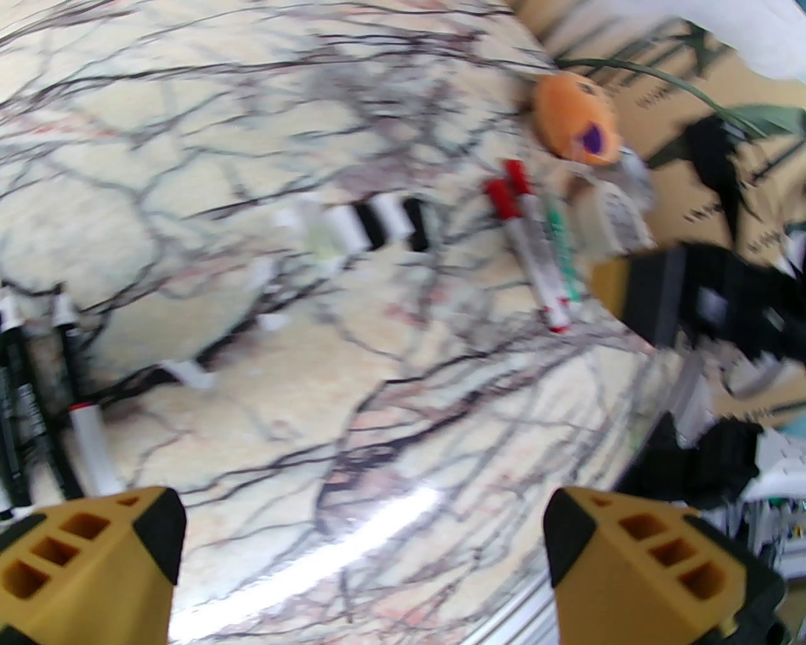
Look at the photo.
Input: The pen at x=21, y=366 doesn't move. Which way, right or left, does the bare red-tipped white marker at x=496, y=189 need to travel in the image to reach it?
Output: left
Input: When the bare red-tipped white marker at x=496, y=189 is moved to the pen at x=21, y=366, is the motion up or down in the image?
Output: down
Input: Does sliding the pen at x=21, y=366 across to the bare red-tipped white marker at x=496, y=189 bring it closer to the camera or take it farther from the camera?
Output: farther
